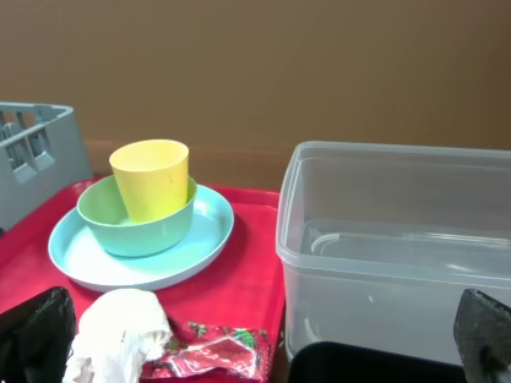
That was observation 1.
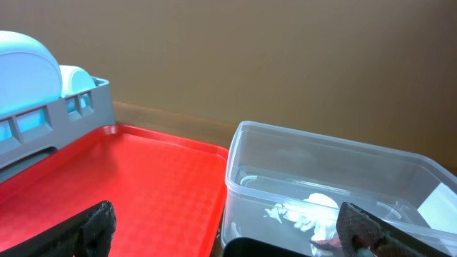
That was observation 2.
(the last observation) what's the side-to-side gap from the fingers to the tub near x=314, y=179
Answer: 157 millimeters to the right.
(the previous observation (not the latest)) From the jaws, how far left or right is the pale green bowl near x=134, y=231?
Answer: 118 millimeters to the left.
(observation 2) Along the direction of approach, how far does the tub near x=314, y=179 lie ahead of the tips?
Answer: 269 millimeters.
